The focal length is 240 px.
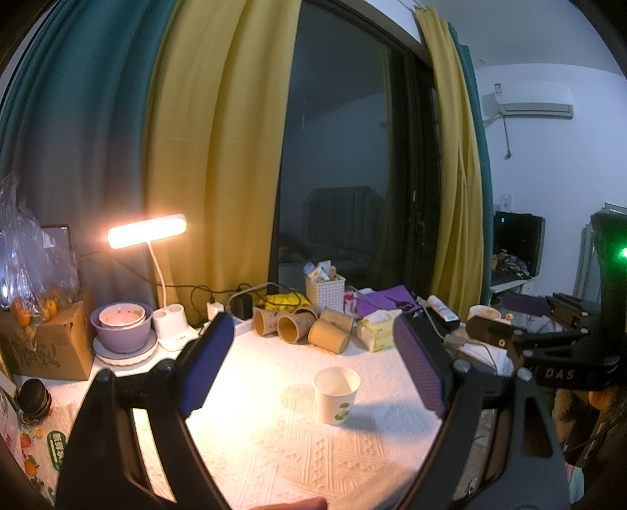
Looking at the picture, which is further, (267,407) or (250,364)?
(250,364)

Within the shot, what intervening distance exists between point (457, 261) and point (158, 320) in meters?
1.268

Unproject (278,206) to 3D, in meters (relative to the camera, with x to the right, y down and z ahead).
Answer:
(-0.102, -0.146, 0.723)

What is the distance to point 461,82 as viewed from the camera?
94.5cm

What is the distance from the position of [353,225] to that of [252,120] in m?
0.702

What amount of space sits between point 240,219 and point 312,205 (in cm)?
37.9

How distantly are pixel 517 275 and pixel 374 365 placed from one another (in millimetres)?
1447

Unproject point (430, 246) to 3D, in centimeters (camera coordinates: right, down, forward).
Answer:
(62.7, -4.1, 116.1)

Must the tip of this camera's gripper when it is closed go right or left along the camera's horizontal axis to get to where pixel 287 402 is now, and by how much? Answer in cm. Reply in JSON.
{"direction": "left", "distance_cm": 4.3}

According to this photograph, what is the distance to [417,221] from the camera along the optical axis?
3.855 ft

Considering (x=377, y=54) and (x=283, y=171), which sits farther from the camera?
(x=377, y=54)

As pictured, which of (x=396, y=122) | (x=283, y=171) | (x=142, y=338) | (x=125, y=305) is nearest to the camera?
(x=142, y=338)

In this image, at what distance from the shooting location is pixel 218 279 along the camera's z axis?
23.71 inches

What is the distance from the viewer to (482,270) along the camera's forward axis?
102.7 centimetres

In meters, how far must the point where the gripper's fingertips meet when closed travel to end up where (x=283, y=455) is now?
0.275

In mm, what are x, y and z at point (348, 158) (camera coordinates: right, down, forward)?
(165, -428, 1012)

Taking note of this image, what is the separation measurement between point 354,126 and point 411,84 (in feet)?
1.771

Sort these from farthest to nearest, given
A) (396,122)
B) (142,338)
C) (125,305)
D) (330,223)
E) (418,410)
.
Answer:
(396,122) → (330,223) → (125,305) → (142,338) → (418,410)

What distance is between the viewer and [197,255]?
1.894 feet

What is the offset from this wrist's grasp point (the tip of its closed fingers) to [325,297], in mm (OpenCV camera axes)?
(42, 93, 571)

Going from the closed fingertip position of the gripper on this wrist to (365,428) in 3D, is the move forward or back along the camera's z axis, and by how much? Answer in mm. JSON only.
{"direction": "forward", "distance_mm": 168}

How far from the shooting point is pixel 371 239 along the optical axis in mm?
1224

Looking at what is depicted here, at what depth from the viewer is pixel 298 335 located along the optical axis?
21.36 inches

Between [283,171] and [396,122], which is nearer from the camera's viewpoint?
[283,171]

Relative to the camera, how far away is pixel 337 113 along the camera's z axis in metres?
0.925

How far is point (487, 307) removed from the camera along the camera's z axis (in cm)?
53.3

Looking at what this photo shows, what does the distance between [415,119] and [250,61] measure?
99.6 centimetres
